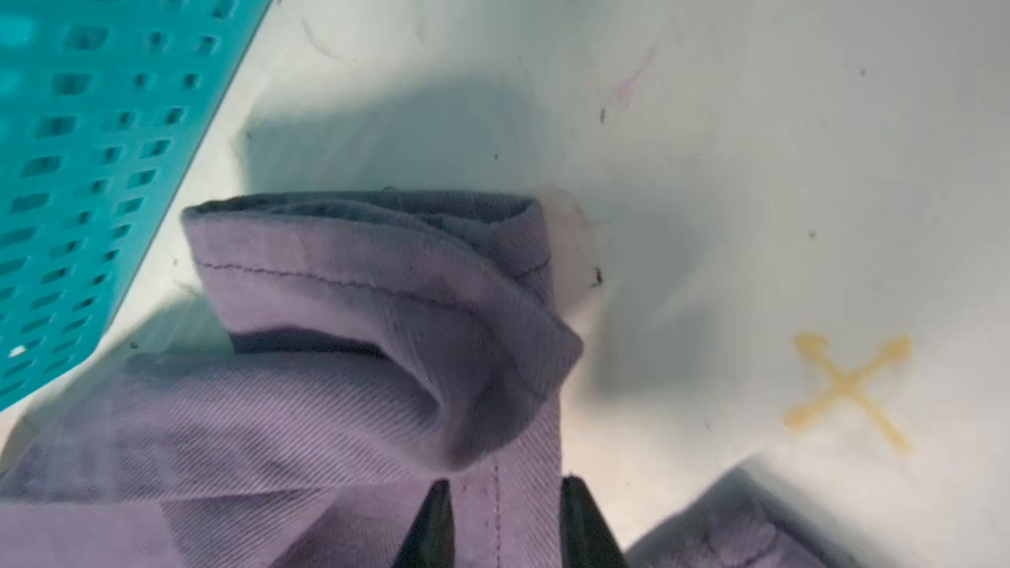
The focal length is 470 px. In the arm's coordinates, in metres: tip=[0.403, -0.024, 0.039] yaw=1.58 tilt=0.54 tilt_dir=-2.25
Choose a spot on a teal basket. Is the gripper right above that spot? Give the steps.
Teal basket: pixel (14, 90)
Spot straight below the gripper: (523, 448)
Gap right in the picture ≈ -0.084 m
Gap up in the picture ≈ 0.076 m
Picture right, in the arm's axes = (cos(yaw), sin(yaw)) = (cos(1.58), sin(1.58)) = (-0.009, 1.000)
Picture up, in the arm's axes = (-sin(yaw), cos(yaw)) = (-1.000, -0.009)
Move = gap right × picture right + gap up × picture up = -0.084 × (-0.009, 1.000) + 0.076 × (-1.000, -0.009) = (-0.075, -0.085) m
Target = tip + move = (0.403, -0.024) + (-0.075, -0.085) = (0.328, -0.109) m
Distance to move = √((-0.075)² + (-0.085)²) = 0.113 m
Lined up (within 0.02 m)? 0.113 ≥ 0.02, so no
